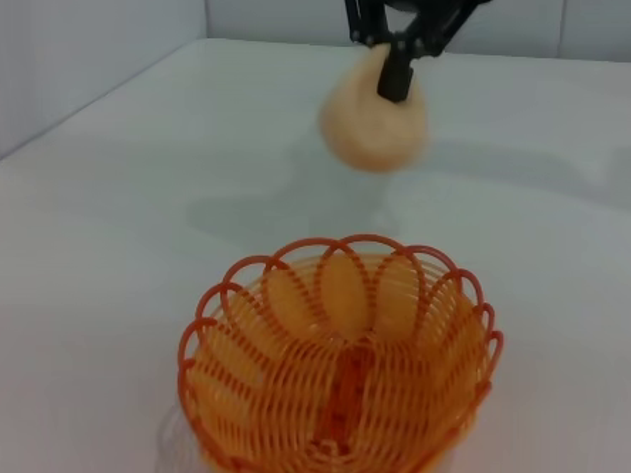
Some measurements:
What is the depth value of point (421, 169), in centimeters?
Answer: 64 cm
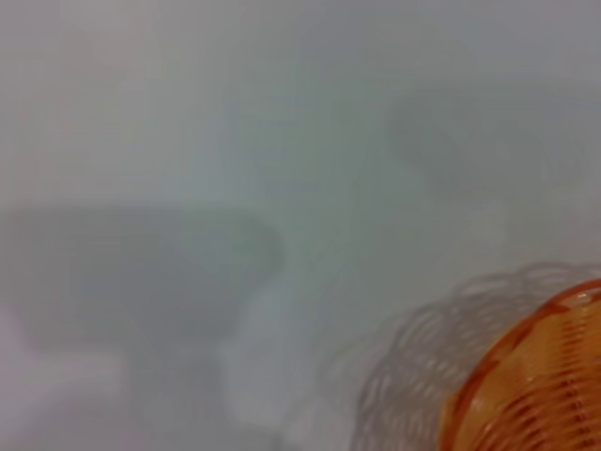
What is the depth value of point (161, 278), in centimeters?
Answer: 21 cm
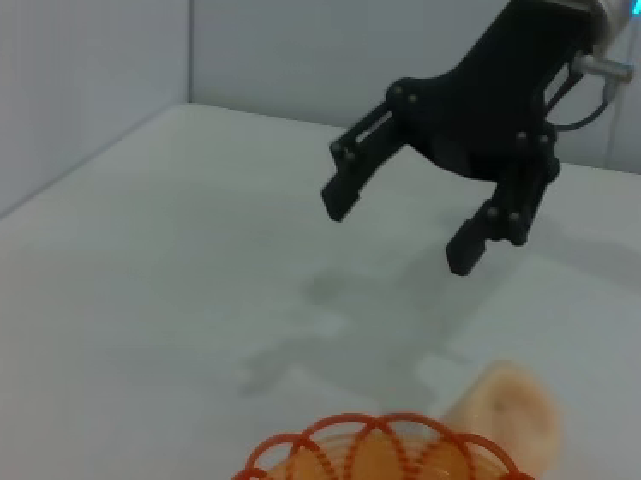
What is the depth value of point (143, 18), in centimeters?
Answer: 85 cm
